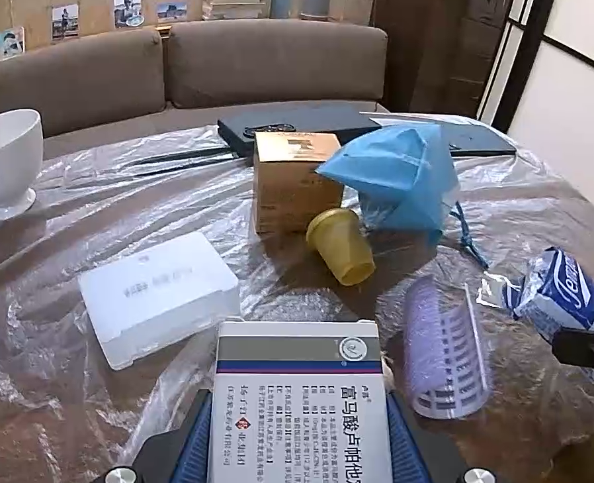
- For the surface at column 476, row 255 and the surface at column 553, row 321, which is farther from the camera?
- the surface at column 476, row 255
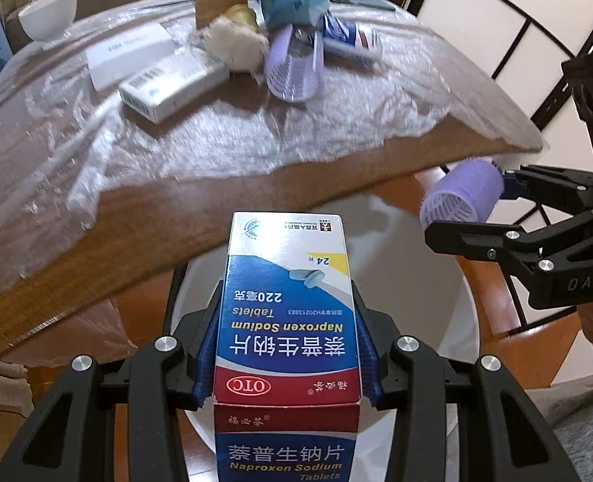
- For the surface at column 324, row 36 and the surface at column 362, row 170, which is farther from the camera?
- the surface at column 324, row 36
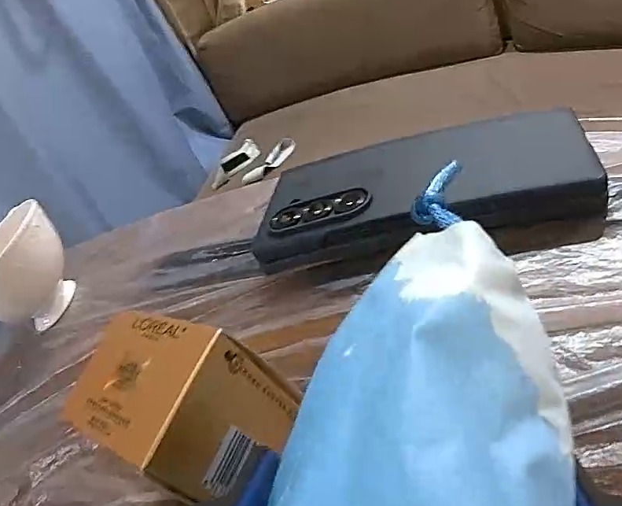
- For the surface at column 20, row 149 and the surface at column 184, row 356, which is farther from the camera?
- the surface at column 20, row 149
